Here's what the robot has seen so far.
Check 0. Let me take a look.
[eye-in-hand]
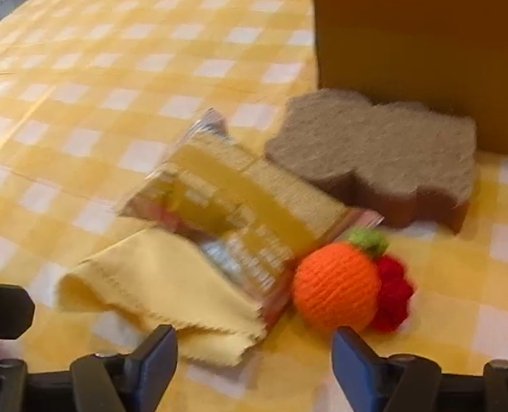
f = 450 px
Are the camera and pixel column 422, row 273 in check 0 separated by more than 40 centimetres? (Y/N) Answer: N
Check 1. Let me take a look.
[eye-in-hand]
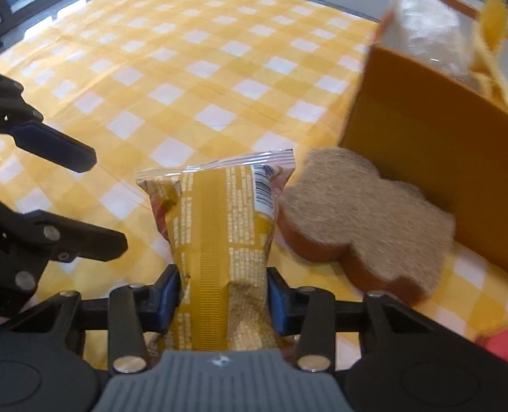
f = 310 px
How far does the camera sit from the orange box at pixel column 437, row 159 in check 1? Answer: approx. 16.9 centimetres
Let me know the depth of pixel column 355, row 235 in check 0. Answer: approx. 20.8 centimetres
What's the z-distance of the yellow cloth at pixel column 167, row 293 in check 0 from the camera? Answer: approx. 21.4 centimetres
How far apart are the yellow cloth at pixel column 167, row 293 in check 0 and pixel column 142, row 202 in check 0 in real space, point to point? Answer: approx. 5.6 centimetres
